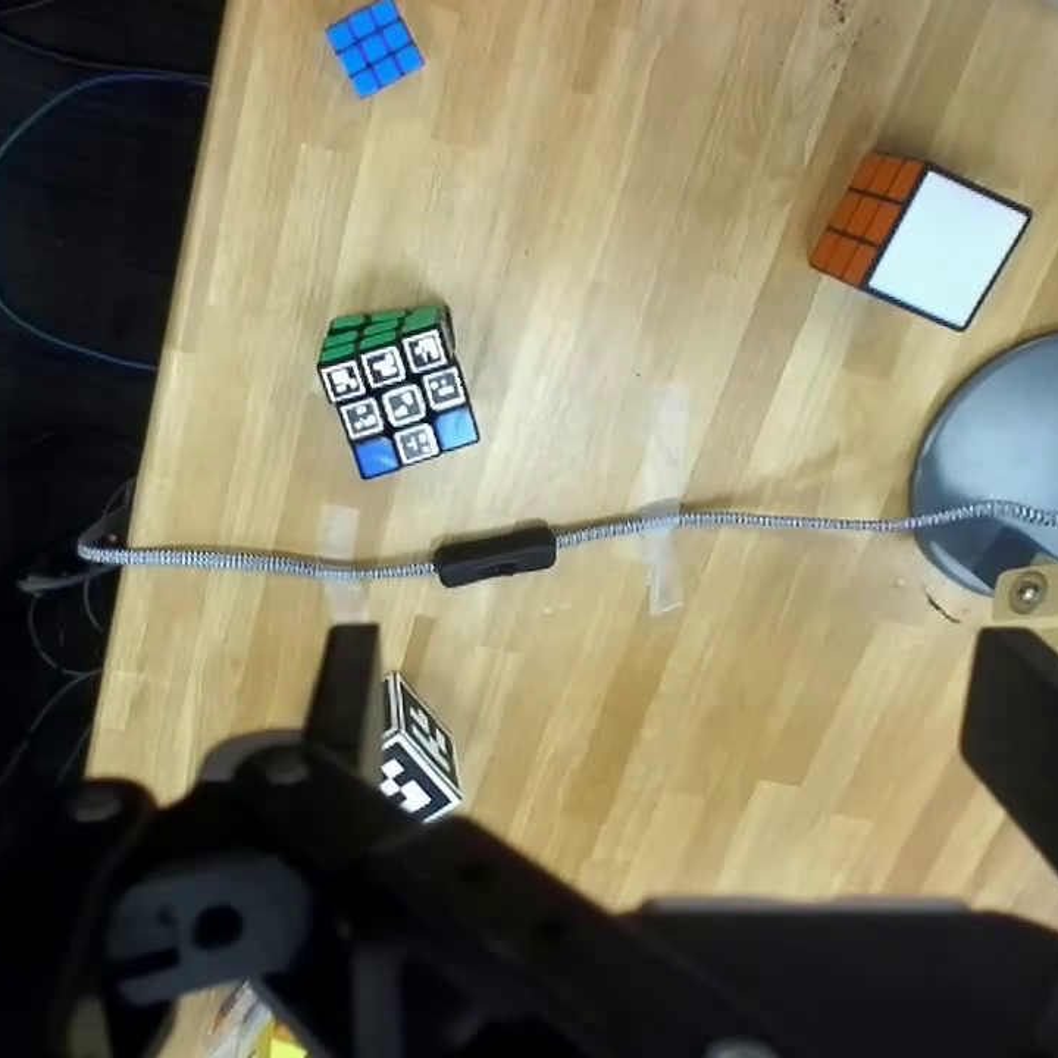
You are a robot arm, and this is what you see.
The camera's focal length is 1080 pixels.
Query: I'd like to know the width of the small cube seen at x=919, y=240.
[A] 0.075 m
[B] 0.149 m
[C] 0.038 m
[D] 0.294 m
Result: [A] 0.075 m
